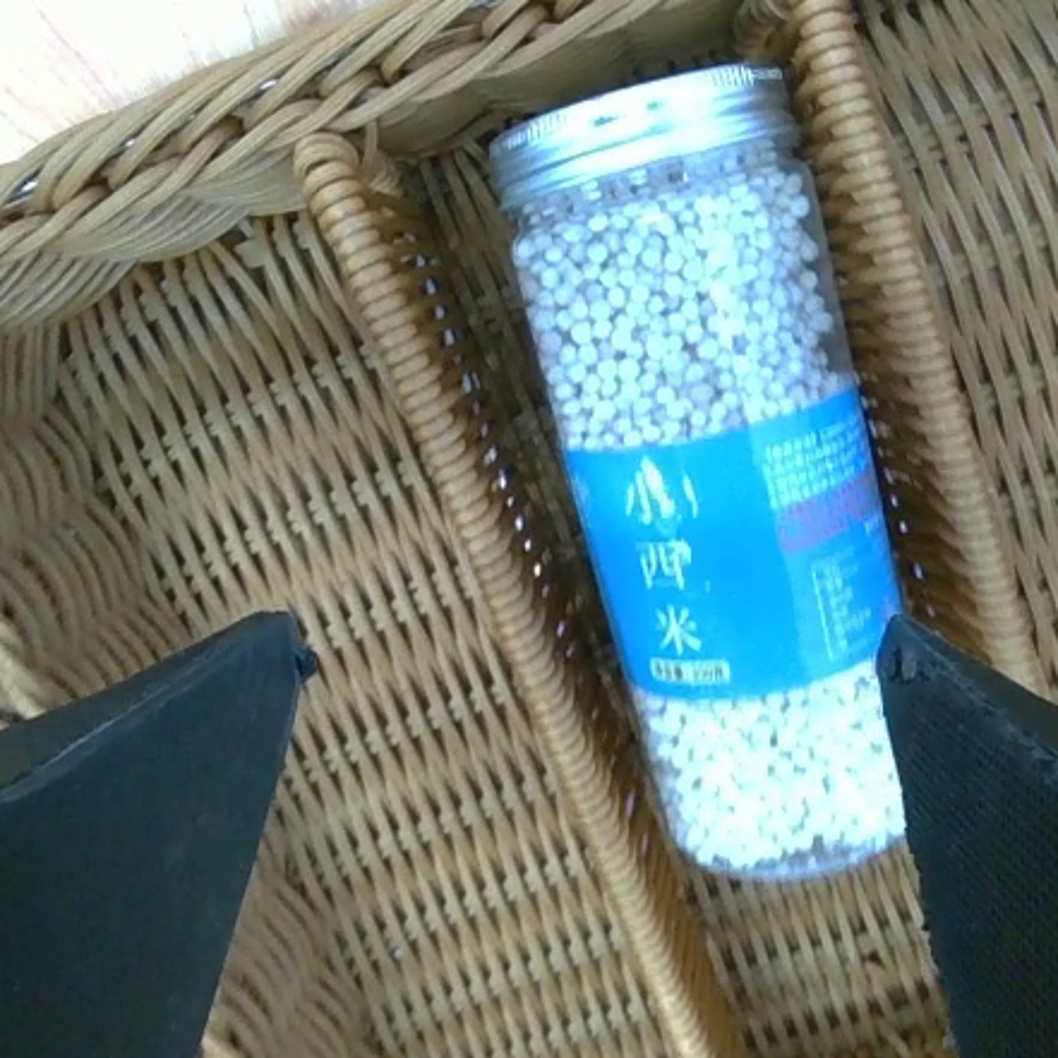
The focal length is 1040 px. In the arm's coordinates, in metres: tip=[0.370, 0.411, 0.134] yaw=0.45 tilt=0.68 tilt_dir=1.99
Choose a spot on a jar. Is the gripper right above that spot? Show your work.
Jar: pixel (656, 188)
Going straight down, the gripper lands at: (577, 535)
Gap right in the picture: about 0.013 m
Gap up in the picture: about 0.064 m
Picture right, in the arm's axes = (cos(yaw), sin(yaw)) = (cos(0.45), sin(0.45)) = (0.900, 0.435)
Picture up, in the arm's axes = (-sin(yaw), cos(yaw)) = (-0.435, 0.900)
Move = gap right * picture right + gap up * picture up = 0.013 * (0.900, 0.435) + 0.064 * (-0.435, 0.900) = (-0.016, 0.063) m
New position = tip + move = (0.370, 0.411) + (-0.016, 0.063) = (0.354, 0.474) m
Distance to move = sqrt((-0.016)^2 + 0.063^2) = 0.065 m
Lined up (within 0.02 m)? 0.065 >= 0.02, so no
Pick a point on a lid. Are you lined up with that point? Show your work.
Lid: pixel (711, 106)
Going straight down, the gripper lands at: (577, 535)
Gap right in the picture: about 0.023 m
Gap up in the picture: about 0.077 m
Picture right, in the arm's axes = (cos(yaw), sin(yaw)) = (cos(0.45), sin(0.45)) = (0.900, 0.435)
Picture up, in the arm's axes = (-sin(yaw), cos(yaw)) = (-0.435, 0.900)
Move = gap right * picture right + gap up * picture up = 0.023 * (0.900, 0.435) + 0.077 * (-0.435, 0.900) = (-0.013, 0.079) m
New position = tip + move = (0.370, 0.411) + (-0.013, 0.079) = (0.357, 0.490) m
Distance to move = sqrt((-0.013)^2 + 0.079^2) = 0.080 m
Lined up (within 0.02 m)? 0.080 >= 0.02, so no
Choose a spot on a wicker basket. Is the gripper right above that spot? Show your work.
Wicker basket: pixel (181, 380)
Going straight down, the gripper lands at: (577, 535)
Gap right in the picture: about -0.091 m
Gap up in the picture: about 0.026 m
Picture right, in the arm's axes = (cos(yaw), sin(yaw)) = (cos(0.45), sin(0.45)) = (0.900, 0.435)
Picture up, in the arm's axes = (-sin(yaw), cos(yaw)) = (-0.435, 0.900)
Move = gap right * picture right + gap up * picture up = -0.091 * (0.900, 0.435) + 0.026 * (-0.435, 0.900) = (-0.093, -0.016) m
New position = tip + move = (0.370, 0.411) + (-0.093, -0.016) = (0.277, 0.395) m
Distance to move = sqrt((-0.093)^2 + (-0.016)^2) = 0.094 m
Lined up (within 0.02 m)? 0.094 >= 0.02, so no
